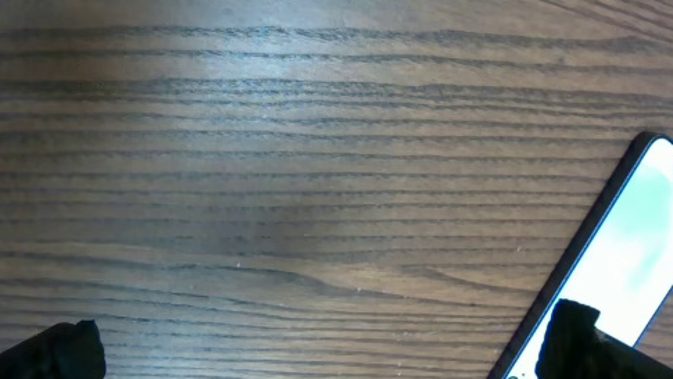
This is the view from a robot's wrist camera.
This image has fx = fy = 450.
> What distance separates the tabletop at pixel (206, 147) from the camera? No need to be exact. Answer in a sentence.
Measured from the camera, the tabletop at pixel (206, 147) is 16 centimetres away.
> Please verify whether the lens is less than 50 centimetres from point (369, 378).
Yep
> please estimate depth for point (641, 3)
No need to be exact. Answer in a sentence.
The range from the camera to point (641, 3) is 21 centimetres.
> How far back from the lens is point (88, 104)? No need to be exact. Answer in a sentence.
The z-distance from the camera to point (88, 104) is 14 centimetres.
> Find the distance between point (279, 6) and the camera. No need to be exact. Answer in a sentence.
The z-distance from the camera to point (279, 6) is 16 centimetres.
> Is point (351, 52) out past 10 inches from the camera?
Nope
